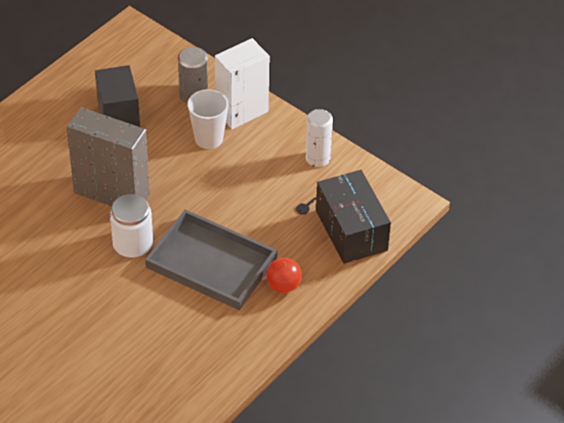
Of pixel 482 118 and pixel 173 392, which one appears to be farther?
pixel 482 118

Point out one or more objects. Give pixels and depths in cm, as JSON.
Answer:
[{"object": "can", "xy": [318, 137], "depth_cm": 362.8}]

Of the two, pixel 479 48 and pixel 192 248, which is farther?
pixel 479 48

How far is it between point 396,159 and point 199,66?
135.4cm

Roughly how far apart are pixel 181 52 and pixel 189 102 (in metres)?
0.146

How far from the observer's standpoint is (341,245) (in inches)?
138.01

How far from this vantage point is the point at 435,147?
16.422 feet

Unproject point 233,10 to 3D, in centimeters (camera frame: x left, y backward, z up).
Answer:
(15.5, -537.4, 63.8)

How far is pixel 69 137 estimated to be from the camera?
3.507 meters

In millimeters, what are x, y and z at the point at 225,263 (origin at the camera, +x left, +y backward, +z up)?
(118, -3520, -109)

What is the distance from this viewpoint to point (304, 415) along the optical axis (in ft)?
14.384

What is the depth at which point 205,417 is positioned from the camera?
3276mm

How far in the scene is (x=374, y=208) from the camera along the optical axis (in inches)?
138.04

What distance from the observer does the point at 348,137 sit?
502.7 centimetres

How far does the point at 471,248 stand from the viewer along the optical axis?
15.606 feet

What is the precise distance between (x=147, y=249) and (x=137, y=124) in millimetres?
355

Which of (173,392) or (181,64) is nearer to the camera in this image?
(173,392)

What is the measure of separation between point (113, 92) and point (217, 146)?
0.840ft
